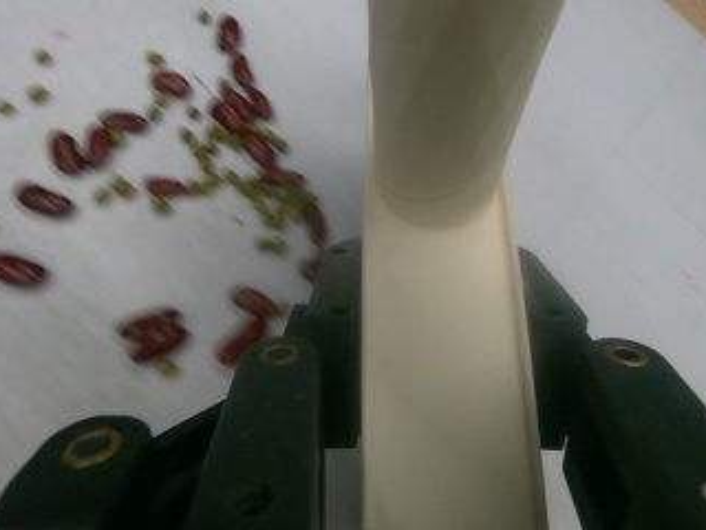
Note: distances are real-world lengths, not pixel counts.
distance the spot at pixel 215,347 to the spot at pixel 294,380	8.6 cm
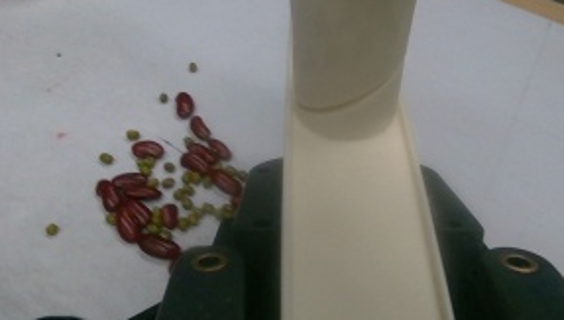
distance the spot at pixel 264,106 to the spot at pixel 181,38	7.6 cm
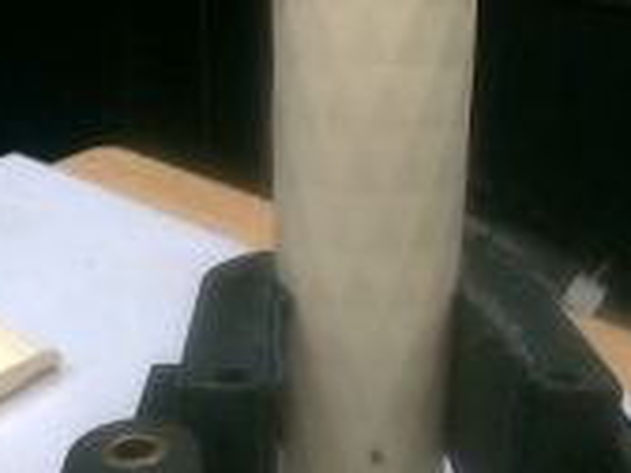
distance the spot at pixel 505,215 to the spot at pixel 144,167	147.7 cm
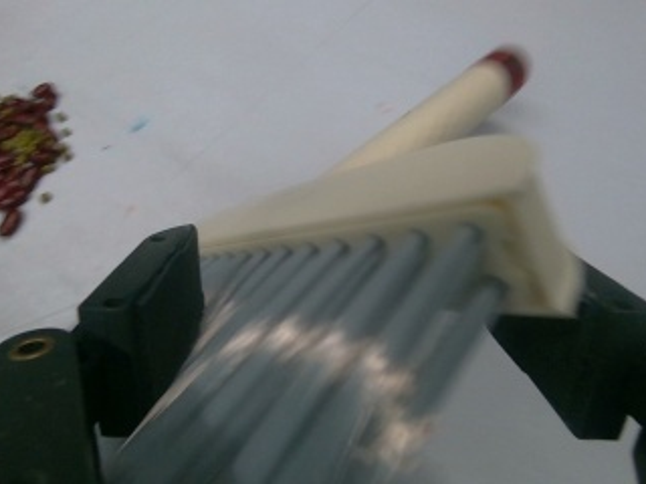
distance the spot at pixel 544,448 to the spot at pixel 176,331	13.8 cm
